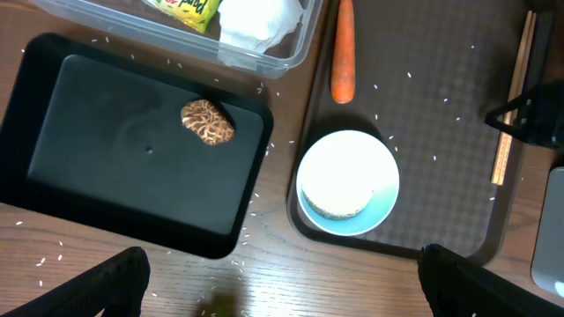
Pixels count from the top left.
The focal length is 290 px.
Estimate the white tissue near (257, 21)'s position minus the fingertip point, component-wise along the camera axes x right, y down, z forward, in mm.
-30, -192, 234
